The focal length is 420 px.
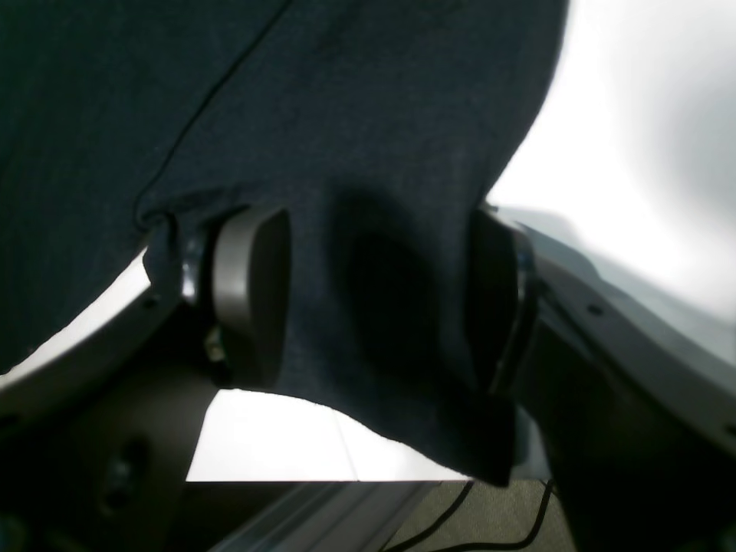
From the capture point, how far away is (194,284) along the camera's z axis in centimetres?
8.2

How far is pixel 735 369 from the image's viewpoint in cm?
10.3

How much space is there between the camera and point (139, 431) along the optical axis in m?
0.070

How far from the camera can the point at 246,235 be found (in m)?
0.083

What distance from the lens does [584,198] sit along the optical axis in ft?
0.382

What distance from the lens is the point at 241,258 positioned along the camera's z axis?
3.21 inches

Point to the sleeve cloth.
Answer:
[356, 154]
